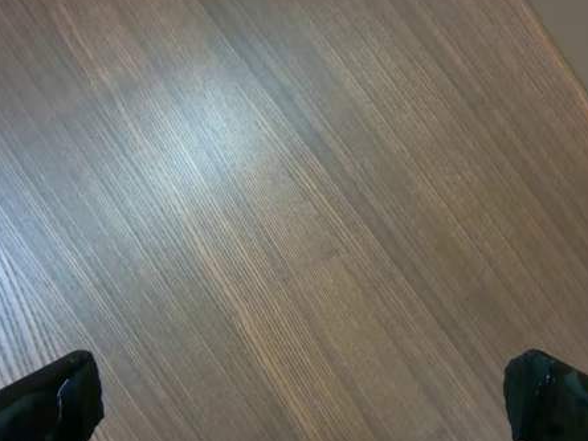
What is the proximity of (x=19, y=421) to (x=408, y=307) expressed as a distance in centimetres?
31.6

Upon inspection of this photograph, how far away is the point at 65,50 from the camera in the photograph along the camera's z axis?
36.0cm

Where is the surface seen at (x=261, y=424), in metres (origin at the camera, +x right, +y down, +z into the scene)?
(-0.025, 0.157, 0.329)

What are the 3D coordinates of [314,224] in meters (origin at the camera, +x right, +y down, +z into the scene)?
(0.017, 0.003, 0.356)

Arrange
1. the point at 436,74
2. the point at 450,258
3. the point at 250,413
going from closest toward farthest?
the point at 250,413, the point at 450,258, the point at 436,74

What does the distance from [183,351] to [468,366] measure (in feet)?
0.756

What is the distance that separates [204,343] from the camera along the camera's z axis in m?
0.335

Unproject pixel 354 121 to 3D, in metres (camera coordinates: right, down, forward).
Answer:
(0.053, -0.086, 0.372)

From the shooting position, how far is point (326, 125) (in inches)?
14.56

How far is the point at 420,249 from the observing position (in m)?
0.360

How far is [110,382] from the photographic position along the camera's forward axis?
326mm

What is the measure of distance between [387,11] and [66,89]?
0.939 ft

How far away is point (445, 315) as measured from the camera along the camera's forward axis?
0.354 metres

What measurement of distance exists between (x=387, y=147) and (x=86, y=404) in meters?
0.323

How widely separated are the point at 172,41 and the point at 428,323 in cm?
32.1

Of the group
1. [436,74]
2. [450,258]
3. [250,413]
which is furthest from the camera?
[436,74]

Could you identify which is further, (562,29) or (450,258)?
(562,29)

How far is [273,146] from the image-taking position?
1.191ft

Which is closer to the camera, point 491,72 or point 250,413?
point 250,413

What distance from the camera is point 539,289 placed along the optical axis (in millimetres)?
364

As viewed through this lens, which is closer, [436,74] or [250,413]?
[250,413]

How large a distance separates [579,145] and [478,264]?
0.154 meters

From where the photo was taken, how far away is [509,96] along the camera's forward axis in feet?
1.275
